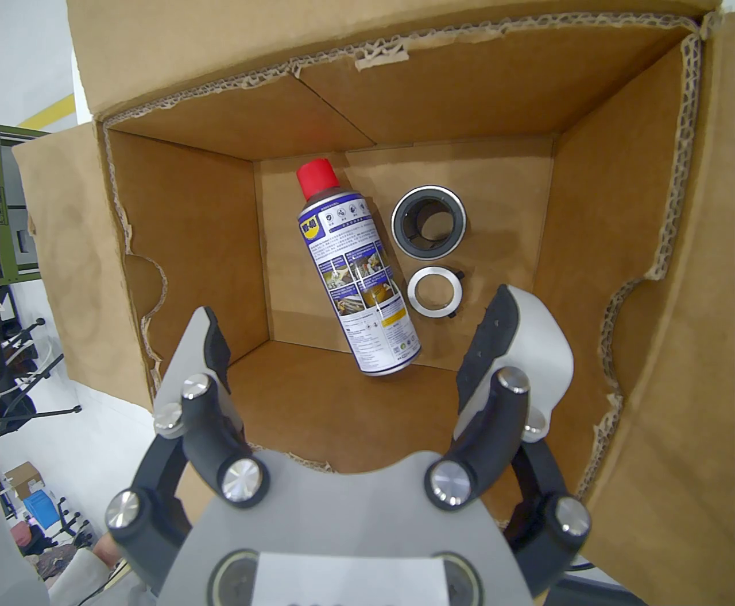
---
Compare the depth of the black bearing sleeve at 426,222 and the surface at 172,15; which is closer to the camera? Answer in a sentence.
The closer one is the surface at 172,15.
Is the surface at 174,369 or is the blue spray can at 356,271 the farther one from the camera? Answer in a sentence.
The blue spray can at 356,271 is the farther one.
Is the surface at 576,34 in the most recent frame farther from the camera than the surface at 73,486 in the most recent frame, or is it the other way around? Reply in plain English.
Looks like the surface at 73,486 in the most recent frame.
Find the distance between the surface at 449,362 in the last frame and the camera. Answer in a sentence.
It's about 11.3 inches away.
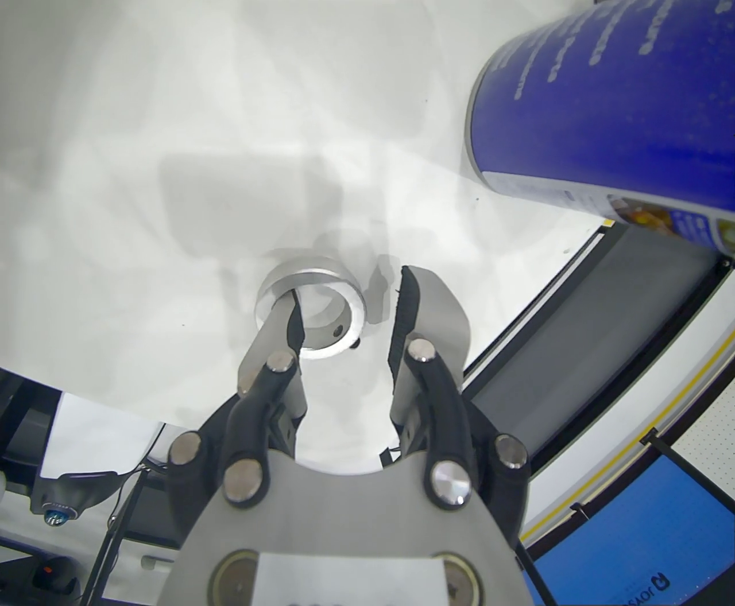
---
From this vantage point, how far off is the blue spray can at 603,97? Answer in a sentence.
The blue spray can at 603,97 sits about 2.3 inches away.
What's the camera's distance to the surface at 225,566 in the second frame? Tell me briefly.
Approximately 1.7 inches.
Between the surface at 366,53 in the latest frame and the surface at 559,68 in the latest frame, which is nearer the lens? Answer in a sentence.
It's the surface at 559,68 in the latest frame.
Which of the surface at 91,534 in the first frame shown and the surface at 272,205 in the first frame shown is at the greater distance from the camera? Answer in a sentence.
The surface at 91,534 in the first frame shown is the farther one.
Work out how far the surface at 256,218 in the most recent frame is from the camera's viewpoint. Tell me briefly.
Around 4.6 inches.
